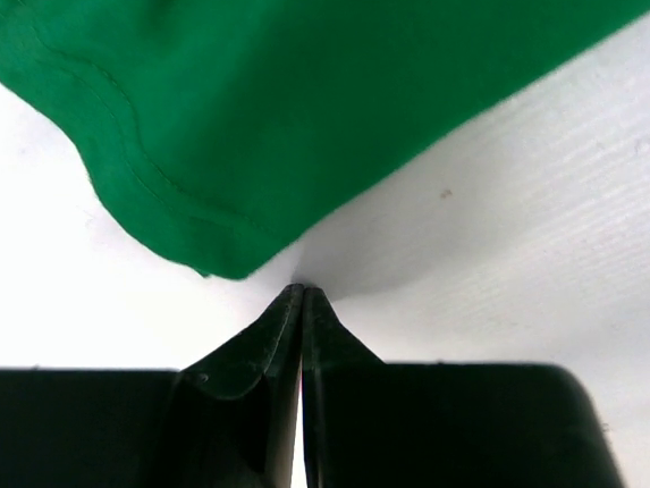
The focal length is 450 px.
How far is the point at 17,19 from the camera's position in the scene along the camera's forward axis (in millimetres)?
100

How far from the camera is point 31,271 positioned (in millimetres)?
160

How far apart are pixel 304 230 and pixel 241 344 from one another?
0.045 m

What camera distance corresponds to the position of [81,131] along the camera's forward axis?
11.7 centimetres

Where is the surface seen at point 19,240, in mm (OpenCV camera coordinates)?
(-105, -1, 150)

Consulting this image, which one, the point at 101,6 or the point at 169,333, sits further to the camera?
the point at 169,333

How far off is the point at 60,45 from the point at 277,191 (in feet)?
0.201

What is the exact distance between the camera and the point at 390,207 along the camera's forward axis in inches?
4.83

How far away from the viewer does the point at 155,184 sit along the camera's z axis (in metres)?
0.122

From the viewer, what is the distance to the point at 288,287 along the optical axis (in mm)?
141

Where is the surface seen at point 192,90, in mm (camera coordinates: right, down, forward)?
(-32, -37, 105)

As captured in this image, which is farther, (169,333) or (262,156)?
(169,333)

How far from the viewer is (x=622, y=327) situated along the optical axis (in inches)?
5.50

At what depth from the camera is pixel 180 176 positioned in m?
0.119

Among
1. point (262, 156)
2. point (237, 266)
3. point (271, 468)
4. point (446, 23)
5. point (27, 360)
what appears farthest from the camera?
point (27, 360)

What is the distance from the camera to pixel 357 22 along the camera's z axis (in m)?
0.092

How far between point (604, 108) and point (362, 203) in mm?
61

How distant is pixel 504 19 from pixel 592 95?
27mm

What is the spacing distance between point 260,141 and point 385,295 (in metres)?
0.064

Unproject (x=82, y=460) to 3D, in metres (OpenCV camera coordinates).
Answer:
(-0.017, 0.015, 0.030)

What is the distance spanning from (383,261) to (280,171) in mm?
42

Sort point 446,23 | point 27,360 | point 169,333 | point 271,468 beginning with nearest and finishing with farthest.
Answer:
point 271,468 → point 446,23 → point 169,333 → point 27,360

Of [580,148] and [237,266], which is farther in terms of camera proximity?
[237,266]
